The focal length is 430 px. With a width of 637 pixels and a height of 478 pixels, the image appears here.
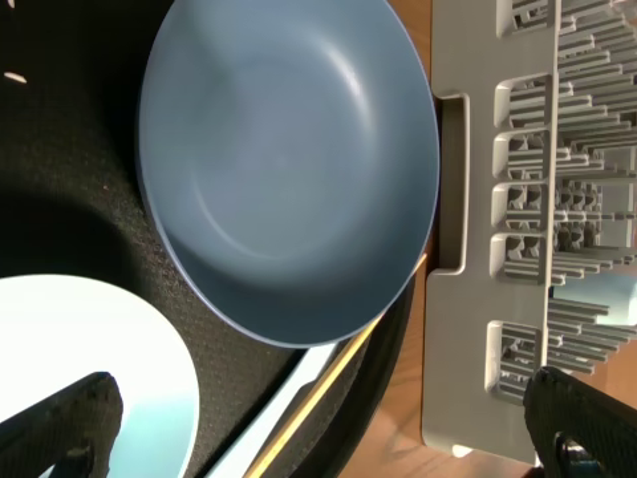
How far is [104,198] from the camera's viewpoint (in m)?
0.197

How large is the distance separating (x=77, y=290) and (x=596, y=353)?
55.0cm

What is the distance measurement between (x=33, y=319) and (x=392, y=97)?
0.234m

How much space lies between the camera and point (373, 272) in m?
0.282

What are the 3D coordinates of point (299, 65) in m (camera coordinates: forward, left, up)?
(0.265, 0.012, 0.107)

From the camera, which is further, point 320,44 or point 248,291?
point 320,44

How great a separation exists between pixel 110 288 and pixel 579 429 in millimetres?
146

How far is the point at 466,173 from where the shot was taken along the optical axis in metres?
0.353

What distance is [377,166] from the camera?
0.302 metres

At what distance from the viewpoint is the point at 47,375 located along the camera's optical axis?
0.596 feet

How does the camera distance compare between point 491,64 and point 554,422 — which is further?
point 491,64

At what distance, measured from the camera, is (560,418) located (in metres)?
0.082

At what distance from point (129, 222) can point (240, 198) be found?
0.204 feet

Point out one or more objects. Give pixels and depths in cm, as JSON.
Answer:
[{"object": "light blue bowl", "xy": [29, 365], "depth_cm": 17.7}, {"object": "wooden chopstick", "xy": [312, 401], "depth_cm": 27.6}, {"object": "big blue plate", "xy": [288, 158], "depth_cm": 26.5}]

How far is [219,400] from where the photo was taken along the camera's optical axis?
243 millimetres

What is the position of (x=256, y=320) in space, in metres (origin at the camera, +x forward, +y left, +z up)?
(0.216, 0.031, -0.041)

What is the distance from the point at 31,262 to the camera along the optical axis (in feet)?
0.587

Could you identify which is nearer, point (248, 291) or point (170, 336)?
point (170, 336)
